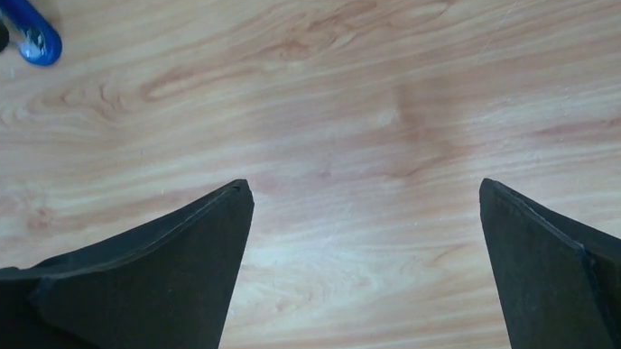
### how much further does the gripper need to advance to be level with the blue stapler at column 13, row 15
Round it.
around 8 in

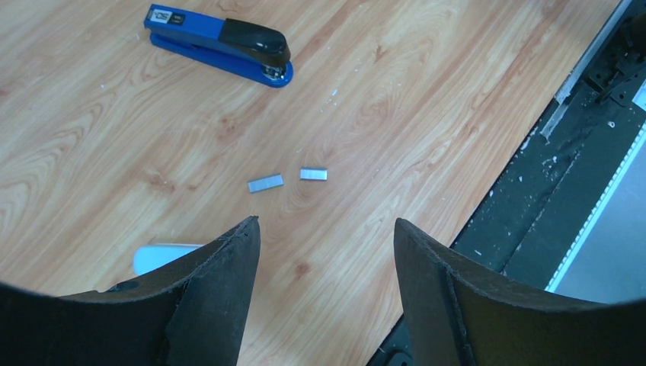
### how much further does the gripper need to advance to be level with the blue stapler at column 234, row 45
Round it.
around 9 in

